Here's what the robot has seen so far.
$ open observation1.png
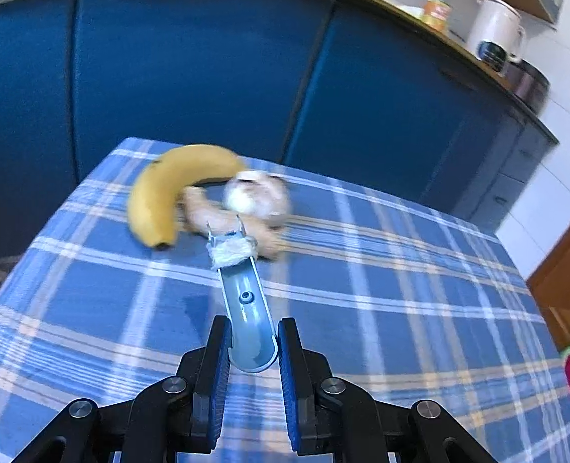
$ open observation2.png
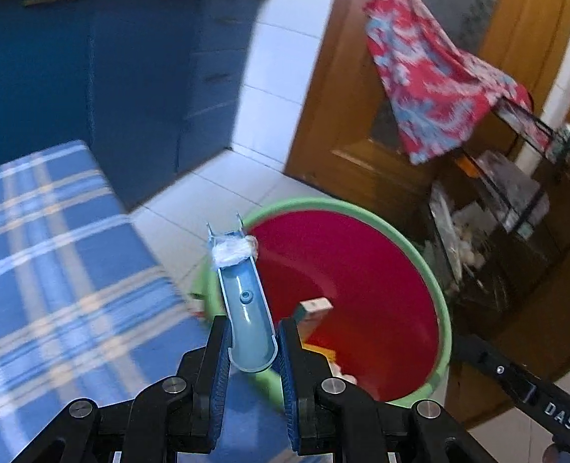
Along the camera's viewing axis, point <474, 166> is 735 mm out.
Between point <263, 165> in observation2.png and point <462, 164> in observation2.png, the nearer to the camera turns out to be point <462, 164> in observation2.png.
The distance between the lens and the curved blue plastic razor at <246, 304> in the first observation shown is 128 mm.
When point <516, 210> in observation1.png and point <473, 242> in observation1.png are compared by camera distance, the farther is point <516, 210> in observation1.png.
